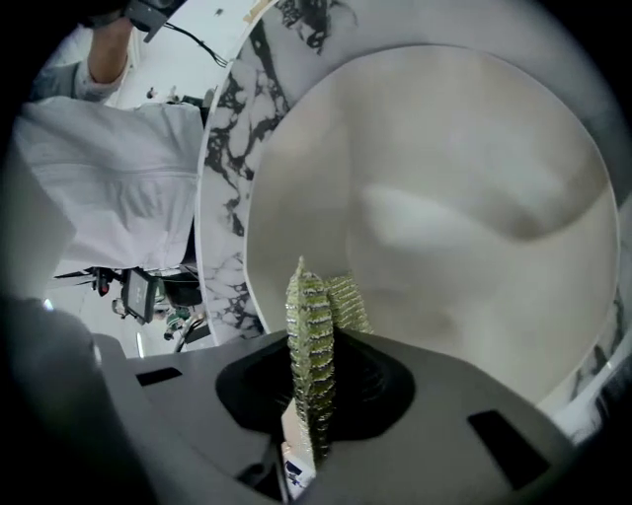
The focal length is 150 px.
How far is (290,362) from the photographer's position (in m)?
0.08

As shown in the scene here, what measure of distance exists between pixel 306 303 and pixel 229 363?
50mm

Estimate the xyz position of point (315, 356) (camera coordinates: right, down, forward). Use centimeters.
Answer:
(-0.2, 5.8, 7.4)

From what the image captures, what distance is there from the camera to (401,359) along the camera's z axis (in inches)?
2.21

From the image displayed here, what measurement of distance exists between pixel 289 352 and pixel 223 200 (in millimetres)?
133

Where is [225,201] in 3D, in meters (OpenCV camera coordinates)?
(-0.086, -0.048, 0.120)

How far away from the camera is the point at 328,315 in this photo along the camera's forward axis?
0.275 feet

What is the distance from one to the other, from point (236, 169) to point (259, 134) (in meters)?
0.04

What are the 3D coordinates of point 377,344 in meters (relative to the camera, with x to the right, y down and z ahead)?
(0.032, 0.050, 0.072)

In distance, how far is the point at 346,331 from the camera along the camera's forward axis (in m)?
0.09

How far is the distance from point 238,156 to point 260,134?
31 mm

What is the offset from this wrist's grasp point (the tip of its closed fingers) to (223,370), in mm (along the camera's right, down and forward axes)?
(-35, -2, -58)

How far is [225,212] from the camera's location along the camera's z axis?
4.86 inches

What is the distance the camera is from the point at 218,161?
101 millimetres

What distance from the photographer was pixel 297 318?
0.253ft

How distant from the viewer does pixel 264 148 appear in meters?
0.12

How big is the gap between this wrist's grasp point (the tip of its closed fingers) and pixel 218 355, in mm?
66

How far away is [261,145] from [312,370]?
0.609ft

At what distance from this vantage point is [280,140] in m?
0.12
